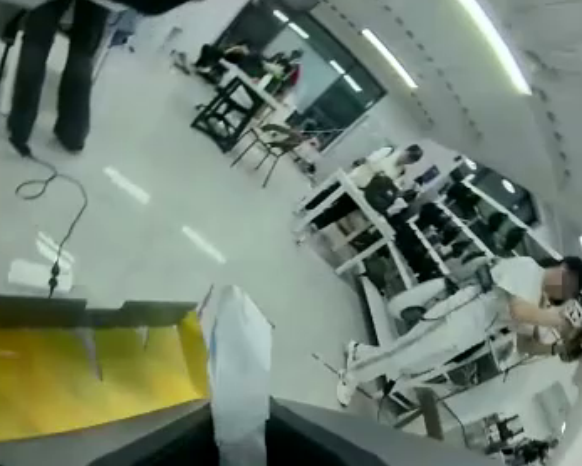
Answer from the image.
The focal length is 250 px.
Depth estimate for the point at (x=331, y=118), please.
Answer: Somewhere near 538.9 centimeters.
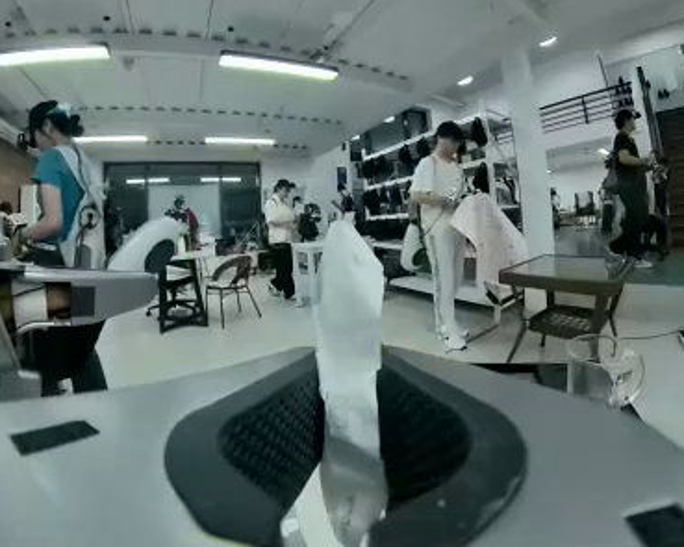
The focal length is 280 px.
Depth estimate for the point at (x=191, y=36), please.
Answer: Somewhere near 185.0 centimeters.
